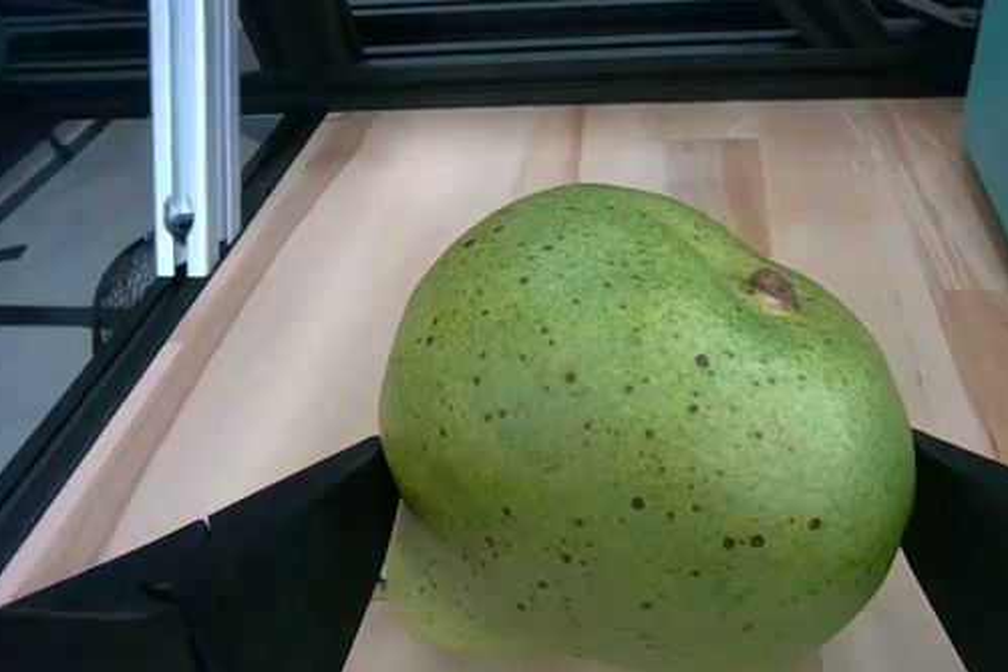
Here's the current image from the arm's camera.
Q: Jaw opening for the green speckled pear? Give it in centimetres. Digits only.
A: 7.5
